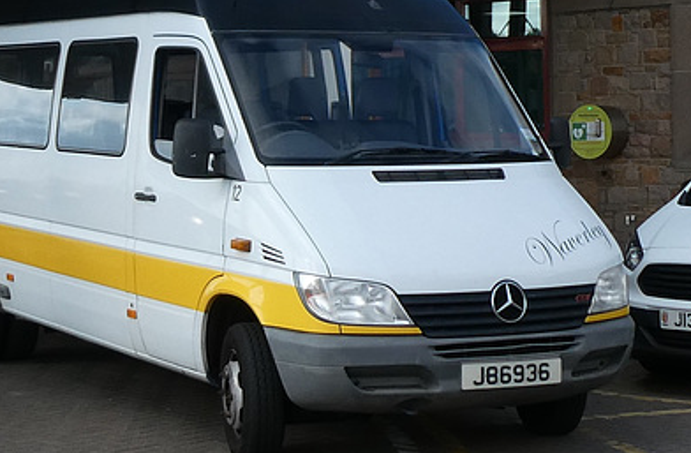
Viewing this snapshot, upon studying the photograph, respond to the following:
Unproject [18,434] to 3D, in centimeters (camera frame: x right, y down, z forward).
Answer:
(-174, 111, 866)

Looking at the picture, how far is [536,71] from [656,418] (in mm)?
9496

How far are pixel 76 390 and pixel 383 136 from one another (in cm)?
310

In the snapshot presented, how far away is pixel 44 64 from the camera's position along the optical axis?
10.1 m

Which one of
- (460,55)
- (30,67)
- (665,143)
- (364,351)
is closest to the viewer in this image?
(364,351)

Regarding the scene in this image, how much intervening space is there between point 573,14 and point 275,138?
10.3 metres

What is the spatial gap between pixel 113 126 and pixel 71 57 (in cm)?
92

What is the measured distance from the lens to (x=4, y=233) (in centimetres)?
1048

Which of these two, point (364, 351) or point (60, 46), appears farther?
point (60, 46)

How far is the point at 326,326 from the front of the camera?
721cm

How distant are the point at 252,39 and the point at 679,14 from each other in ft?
30.7

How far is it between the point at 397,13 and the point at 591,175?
9.17 metres

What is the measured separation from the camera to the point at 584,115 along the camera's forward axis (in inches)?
676

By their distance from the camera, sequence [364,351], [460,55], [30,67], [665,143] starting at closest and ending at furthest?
[364,351], [460,55], [30,67], [665,143]

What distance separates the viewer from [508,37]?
60.3ft

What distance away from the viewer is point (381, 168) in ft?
25.7

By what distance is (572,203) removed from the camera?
809 cm

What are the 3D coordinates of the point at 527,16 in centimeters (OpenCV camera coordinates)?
(202, -233, 1814)

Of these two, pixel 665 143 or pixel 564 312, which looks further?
pixel 665 143

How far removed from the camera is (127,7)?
9120mm

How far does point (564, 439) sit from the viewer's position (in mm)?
8401

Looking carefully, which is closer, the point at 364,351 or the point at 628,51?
the point at 364,351

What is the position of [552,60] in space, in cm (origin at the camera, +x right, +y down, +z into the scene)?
(227, -181, 1794)
